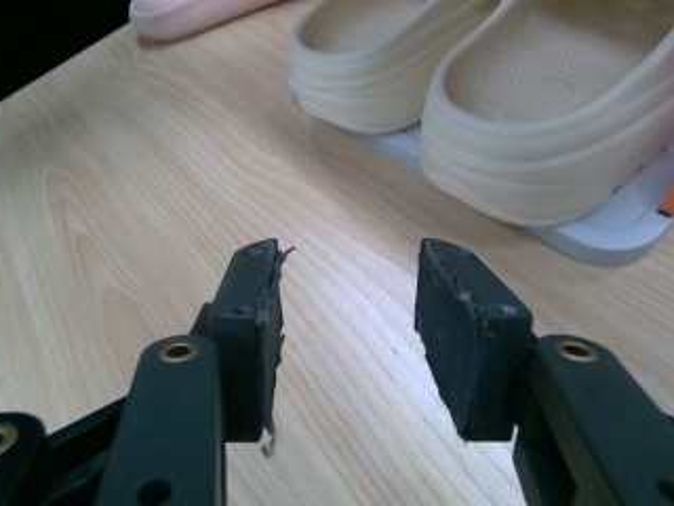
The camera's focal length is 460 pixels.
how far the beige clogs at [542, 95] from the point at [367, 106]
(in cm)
I'd say 8.3 cm.

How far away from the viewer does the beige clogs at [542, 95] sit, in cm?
It's 21.3 cm away.

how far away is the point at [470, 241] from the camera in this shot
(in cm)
About 22.3 cm.

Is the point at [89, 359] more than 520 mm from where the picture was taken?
no

